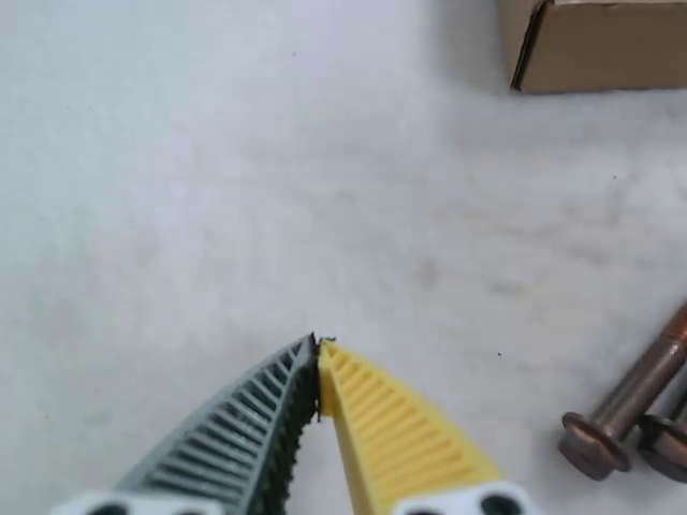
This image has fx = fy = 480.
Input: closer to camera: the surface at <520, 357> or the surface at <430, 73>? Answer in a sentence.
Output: Of the surface at <520, 357> and the surface at <430, 73>, the camera is closer to the surface at <520, 357>.
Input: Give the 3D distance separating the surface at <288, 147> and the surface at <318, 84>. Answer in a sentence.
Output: The segment joining the surface at <288, 147> and the surface at <318, 84> has a length of 35 mm.
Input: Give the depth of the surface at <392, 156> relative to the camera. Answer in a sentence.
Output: The surface at <392, 156> has a depth from the camera of 200 mm.
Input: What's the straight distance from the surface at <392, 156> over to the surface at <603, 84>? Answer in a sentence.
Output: The real-world distance between the surface at <392, 156> and the surface at <603, 84> is approximately 85 mm.
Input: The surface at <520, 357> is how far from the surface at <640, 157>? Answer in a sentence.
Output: The Euclidean distance from the surface at <640, 157> to the surface at <520, 357> measures 91 mm.
